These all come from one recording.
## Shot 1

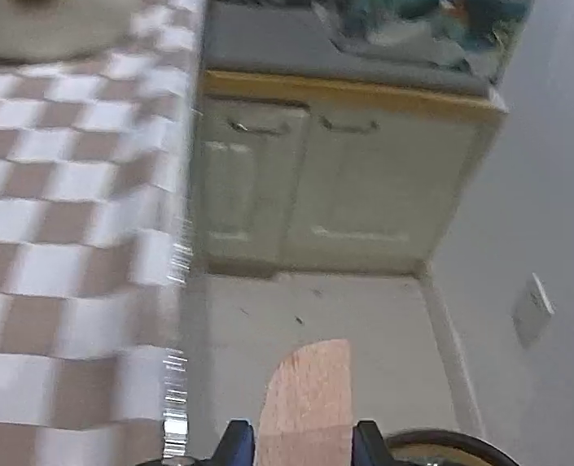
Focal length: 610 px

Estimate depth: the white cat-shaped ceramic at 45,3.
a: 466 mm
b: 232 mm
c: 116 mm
a: 466 mm
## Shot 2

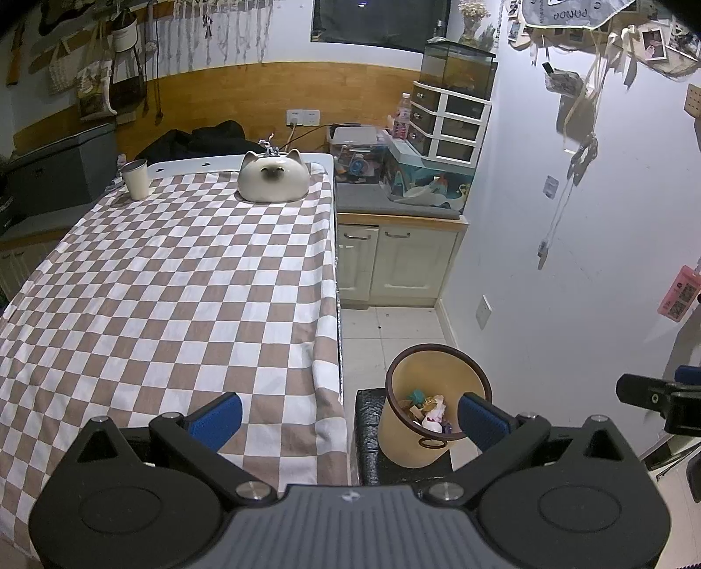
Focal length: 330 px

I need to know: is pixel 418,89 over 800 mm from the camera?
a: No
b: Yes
b: Yes
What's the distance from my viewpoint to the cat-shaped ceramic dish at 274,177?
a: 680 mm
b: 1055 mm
a: 680 mm
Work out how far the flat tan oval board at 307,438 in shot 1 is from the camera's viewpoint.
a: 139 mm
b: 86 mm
a: 139 mm
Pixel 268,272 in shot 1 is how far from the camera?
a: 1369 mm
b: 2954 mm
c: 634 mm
a: 1369 mm
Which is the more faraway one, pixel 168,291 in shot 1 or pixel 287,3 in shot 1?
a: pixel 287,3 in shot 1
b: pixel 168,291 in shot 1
a: pixel 287,3 in shot 1
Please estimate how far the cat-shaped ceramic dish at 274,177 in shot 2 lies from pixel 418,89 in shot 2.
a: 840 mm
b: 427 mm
a: 840 mm
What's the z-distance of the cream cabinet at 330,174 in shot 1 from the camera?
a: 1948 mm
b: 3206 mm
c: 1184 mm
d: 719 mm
c: 1184 mm
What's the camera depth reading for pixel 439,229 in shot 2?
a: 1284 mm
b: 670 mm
a: 1284 mm
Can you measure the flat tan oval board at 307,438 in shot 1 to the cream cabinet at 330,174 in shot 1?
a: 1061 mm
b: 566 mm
a: 1061 mm
